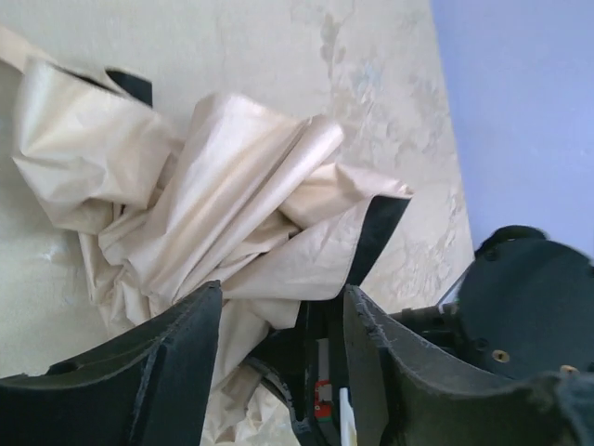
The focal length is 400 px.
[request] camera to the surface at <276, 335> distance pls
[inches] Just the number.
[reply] 10.0
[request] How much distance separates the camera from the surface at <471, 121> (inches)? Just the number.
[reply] 26.1
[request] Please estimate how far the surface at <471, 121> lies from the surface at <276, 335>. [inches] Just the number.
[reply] 22.2
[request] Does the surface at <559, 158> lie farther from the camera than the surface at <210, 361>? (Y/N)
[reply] Y
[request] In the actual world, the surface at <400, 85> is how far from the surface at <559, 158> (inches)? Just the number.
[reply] 11.2
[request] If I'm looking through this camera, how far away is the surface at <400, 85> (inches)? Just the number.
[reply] 21.0
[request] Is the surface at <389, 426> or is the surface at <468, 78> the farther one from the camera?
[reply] surface at <468, 78>
